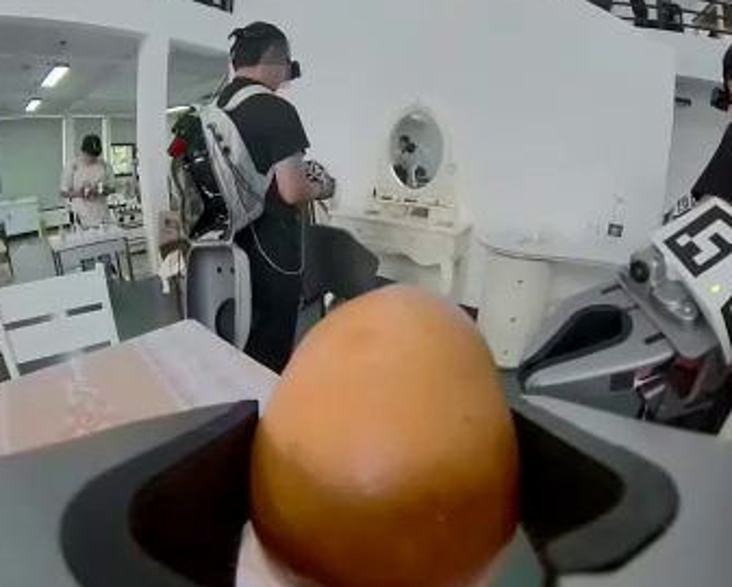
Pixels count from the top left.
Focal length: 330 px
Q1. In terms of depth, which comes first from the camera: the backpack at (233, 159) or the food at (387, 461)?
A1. It looks like the food is nearer.

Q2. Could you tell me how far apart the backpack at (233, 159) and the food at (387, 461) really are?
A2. About 104.5 cm, straight-line.

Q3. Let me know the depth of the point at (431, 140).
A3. Around 224.0 cm.

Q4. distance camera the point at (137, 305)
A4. Somewhere near 259.6 cm.

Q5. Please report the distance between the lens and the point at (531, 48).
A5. 166.8 cm.

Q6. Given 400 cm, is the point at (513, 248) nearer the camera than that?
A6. yes

